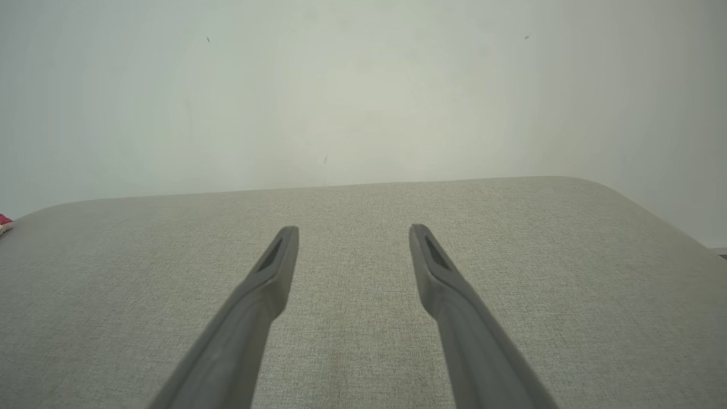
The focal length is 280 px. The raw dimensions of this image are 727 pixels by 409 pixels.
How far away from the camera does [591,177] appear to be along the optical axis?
579 millimetres

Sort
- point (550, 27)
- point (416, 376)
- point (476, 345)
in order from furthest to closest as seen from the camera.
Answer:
point (550, 27), point (416, 376), point (476, 345)

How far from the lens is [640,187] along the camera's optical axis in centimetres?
57.7

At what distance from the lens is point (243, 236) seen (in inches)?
12.89

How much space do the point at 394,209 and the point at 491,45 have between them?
1.216 feet

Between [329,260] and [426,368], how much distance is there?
135 millimetres

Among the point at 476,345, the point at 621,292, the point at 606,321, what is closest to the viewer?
the point at 476,345

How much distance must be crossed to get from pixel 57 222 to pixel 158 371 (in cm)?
42.4

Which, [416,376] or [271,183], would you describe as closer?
[416,376]

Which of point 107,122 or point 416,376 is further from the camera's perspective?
point 107,122

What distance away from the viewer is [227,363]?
60mm

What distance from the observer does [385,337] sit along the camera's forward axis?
0.665ft

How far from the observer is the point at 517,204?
0.35 metres

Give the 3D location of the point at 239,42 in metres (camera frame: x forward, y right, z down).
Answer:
(0.503, -0.233, -0.341)

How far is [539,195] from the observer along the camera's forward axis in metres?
0.38

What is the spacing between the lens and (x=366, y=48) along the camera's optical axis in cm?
49.7

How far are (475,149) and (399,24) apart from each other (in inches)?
10.70

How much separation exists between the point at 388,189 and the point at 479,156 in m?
0.27

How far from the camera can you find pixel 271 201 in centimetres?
41.5

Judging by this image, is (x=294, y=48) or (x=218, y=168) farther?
(x=218, y=168)

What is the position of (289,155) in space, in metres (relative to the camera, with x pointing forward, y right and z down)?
(0.603, -0.164, -0.156)

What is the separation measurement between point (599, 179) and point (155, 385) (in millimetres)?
783

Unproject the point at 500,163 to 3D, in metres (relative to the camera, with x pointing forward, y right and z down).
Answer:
(0.581, 0.283, -0.134)
